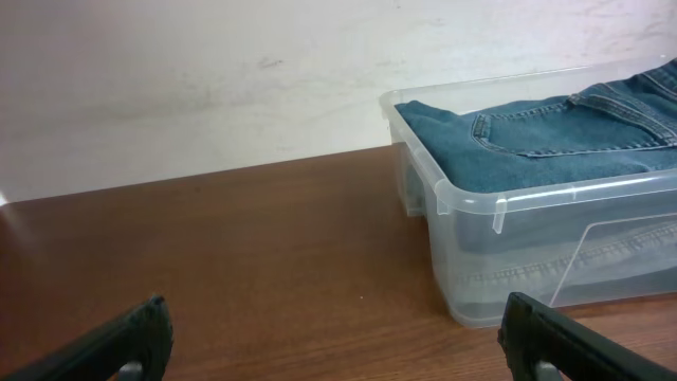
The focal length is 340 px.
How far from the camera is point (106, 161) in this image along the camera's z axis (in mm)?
597

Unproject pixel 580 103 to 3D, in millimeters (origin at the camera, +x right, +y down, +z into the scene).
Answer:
(273, -100, 387)

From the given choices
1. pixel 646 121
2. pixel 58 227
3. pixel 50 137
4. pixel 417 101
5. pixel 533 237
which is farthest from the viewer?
pixel 50 137

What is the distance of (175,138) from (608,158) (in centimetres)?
59.7

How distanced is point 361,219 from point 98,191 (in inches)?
19.54

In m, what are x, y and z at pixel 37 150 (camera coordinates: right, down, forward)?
(-0.514, -0.069, 0.577)

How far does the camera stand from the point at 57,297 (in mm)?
378

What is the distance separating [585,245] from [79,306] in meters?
0.478

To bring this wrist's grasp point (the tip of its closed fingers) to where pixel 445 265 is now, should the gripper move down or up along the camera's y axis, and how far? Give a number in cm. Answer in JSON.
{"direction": "down", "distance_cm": 2.6}

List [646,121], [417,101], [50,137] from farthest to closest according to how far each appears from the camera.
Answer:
[50,137] > [417,101] > [646,121]

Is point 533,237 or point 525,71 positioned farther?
point 525,71

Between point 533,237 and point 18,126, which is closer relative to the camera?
point 533,237

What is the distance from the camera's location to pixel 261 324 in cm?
31.3

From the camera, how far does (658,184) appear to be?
207 mm

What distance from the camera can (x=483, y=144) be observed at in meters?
0.343

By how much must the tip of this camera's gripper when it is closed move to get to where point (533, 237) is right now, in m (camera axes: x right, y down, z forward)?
(0.137, -0.001, 0.145)

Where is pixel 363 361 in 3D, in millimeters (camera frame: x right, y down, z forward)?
(18, 134, 269)

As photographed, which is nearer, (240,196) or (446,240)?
(446,240)

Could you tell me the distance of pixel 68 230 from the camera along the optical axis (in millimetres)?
503

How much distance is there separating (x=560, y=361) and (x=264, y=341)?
26.8 centimetres

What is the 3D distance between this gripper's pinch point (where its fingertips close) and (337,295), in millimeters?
246

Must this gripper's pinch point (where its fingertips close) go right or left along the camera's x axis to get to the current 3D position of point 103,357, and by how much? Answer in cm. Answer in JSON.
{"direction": "left", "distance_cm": 4.7}

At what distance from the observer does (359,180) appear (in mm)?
530

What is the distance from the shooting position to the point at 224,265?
39.2 cm

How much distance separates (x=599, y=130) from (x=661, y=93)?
110mm

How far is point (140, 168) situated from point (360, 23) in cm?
45.3

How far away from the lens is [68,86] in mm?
536
